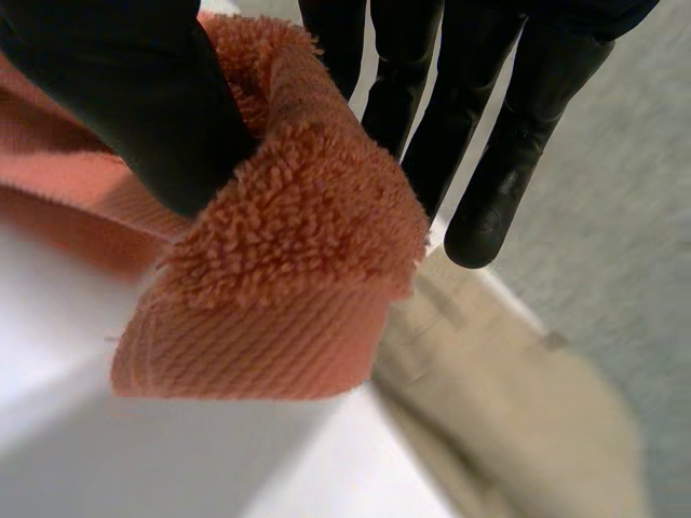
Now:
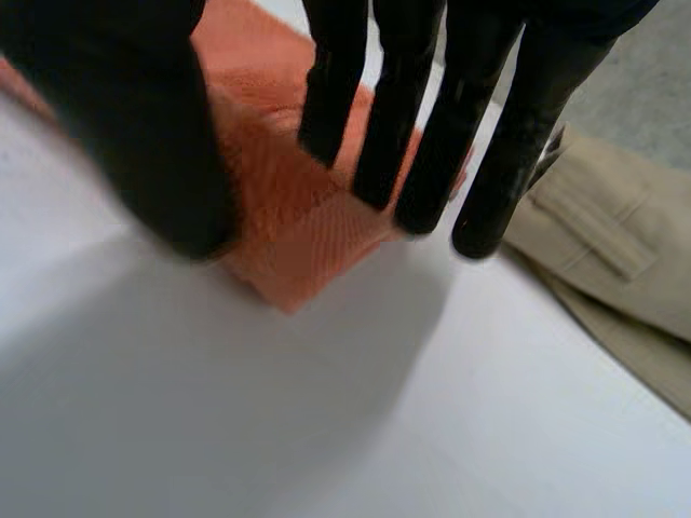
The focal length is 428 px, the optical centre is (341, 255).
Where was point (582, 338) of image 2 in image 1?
[379, 418]
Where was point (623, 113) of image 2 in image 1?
[521, 233]
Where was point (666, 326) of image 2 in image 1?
[432, 420]
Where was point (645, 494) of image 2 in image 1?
out of view
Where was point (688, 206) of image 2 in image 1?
[458, 338]
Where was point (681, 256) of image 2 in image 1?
[440, 373]
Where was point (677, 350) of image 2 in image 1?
[441, 439]
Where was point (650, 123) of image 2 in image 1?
[541, 246]
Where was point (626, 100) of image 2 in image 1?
[525, 224]
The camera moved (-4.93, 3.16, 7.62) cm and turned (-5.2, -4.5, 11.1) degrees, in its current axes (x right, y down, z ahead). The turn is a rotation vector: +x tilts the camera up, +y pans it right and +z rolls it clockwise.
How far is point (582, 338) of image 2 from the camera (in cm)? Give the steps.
Same point in image 1: (379, 418)
Lens distortion: small
Without the rotation = (379, 418) rotated by (5.2, 4.5, -11.1) degrees = (438, 364)
Disparity in x = 438 − 582 = -144 px
Pixels from centre = 438 − 341 = 97 px
Depth = (focal length × move right − pixels from centre × move ahead) / disparity = (428 × (-4.93) − 97 × 7.62) / (-144) = (-2110.04 − 739.14) / (-144) = -2849.18 / (-144) = 19.8 cm
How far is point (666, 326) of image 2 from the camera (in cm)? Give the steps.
Same point in image 1: (432, 420)
Lens distortion: small
Without the rotation = (432, 420) rotated by (5.2, 4.5, -11.1) degrees = (491, 357)
Disparity in x = 491 − 666 = -175 px
Pixels from centre = 491 − 341 = 150 px
Depth = (focal length × move right − pixels from centre × move ahead) / disparity = (428 × (-4.93) − 150 × 7.62) / (-175) = (-2110.04 − 1143) / (-175) = -3253.04 / (-175) = 18.6 cm
